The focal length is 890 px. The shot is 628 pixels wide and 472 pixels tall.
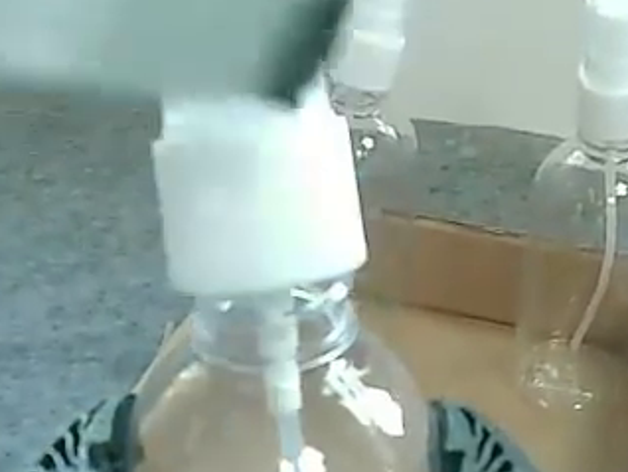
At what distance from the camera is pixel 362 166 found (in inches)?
11.56

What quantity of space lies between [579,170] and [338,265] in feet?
0.602

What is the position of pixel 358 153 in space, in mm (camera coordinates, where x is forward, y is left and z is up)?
(291, -15, 27)

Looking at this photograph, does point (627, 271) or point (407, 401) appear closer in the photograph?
point (407, 401)

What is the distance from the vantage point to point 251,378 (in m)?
0.101

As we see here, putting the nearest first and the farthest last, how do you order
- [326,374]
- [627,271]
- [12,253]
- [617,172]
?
[326,374] < [617,172] < [627,271] < [12,253]

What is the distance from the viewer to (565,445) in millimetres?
294

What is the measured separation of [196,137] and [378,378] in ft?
0.120

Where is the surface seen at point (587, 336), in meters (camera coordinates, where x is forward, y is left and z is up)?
(0.316, -0.097, -0.036)

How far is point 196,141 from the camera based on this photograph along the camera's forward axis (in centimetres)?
9.4

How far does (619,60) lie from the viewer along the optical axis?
23.5cm

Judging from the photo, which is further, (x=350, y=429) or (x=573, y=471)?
(x=573, y=471)

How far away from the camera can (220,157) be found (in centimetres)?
9.4

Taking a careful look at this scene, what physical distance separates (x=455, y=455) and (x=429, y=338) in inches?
9.08

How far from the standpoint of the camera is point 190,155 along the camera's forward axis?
9.5cm

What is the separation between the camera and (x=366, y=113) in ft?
0.935

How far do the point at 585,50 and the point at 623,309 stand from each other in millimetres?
99

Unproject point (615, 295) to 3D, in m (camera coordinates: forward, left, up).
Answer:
(0.295, -0.100, -0.020)

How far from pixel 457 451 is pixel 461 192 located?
12.69 inches

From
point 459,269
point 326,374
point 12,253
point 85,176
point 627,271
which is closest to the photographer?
point 326,374

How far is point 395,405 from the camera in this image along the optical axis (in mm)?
107

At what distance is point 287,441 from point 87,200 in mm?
343

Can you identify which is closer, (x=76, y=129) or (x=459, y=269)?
(x=459, y=269)
